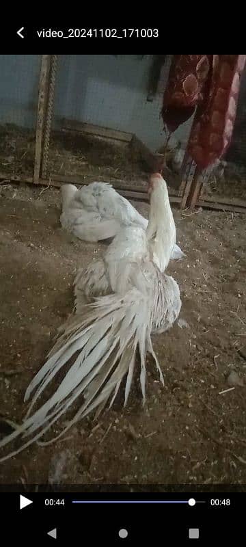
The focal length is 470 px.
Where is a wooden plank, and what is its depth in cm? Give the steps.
Pixel: (40, 113)
Opposite edges: (35, 182), (46, 55)
Apparent size = sqrt((46 - 35)^2 + (182 - 55)^2) = 127 px
Physical size ≈ 45.0 cm
Depth = focal length * physical size / apparent size = 470 * 45.0 / 127 = 166.5 cm
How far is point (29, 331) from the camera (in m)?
1.06
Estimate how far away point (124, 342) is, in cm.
100.4
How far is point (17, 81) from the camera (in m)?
1.71
